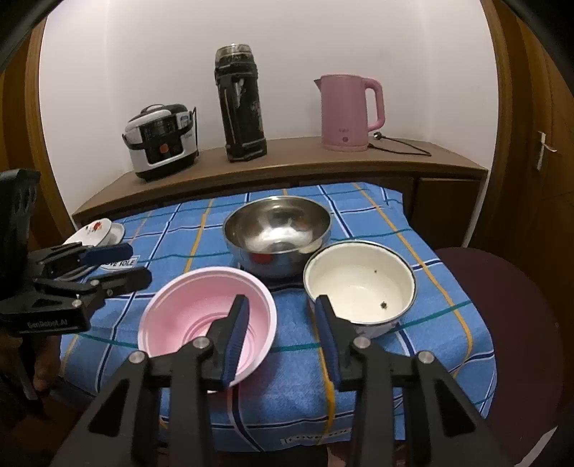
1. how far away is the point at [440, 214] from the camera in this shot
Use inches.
22.4in or so.
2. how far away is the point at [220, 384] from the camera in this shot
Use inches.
2.5in or so.
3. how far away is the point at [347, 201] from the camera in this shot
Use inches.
15.7in or so.
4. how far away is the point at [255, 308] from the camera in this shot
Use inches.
7.3in or so.
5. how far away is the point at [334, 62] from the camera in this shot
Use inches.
24.2in or so.
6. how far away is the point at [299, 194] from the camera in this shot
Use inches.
17.5in or so.
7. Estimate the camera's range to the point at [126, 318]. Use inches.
It's 8.5in away.
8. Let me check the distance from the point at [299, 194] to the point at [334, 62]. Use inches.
The distance is about 25.6in.
